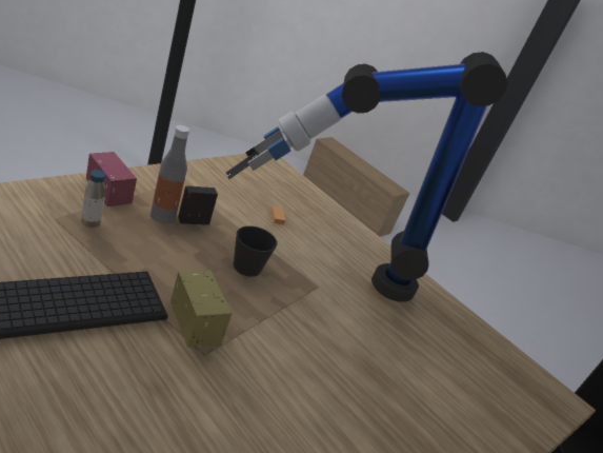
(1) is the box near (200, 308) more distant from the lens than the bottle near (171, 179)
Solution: no
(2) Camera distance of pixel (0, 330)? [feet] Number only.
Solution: 3
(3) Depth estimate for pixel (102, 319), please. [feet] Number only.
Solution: 3
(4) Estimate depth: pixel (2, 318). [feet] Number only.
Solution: 3
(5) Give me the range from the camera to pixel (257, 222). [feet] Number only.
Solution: 5
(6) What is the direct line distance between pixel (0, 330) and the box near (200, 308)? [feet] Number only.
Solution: 1
